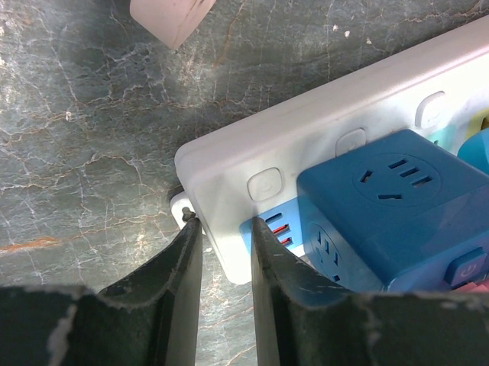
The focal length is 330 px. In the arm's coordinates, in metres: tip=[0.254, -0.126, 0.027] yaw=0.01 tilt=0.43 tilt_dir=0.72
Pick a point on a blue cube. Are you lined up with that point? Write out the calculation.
Blue cube: at (405, 199)
Going straight down, the gripper lands at: (225, 225)
Offset right in the picture ≈ 0.052 m
Offset up in the picture ≈ 0.030 m
Picture right, in the arm's axes = (cos(yaw), sin(yaw)) = (cos(0.01), sin(0.01)) = (1.000, 0.010)
Picture up, in the arm's axes = (-sin(yaw), cos(yaw)) = (-0.010, 1.000)
Move = offset right · picture right + offset up · picture up = 0.052 · (1.000, 0.010) + 0.030 · (-0.010, 1.000) = (0.052, 0.031) m
New position = tip + move = (0.254, -0.126) + (0.052, 0.031) = (0.306, -0.095) m
Distance to move = √(0.052² + 0.031²) = 0.061 m
Lined up (within 0.02 m)? 0.061 ≥ 0.02, so no
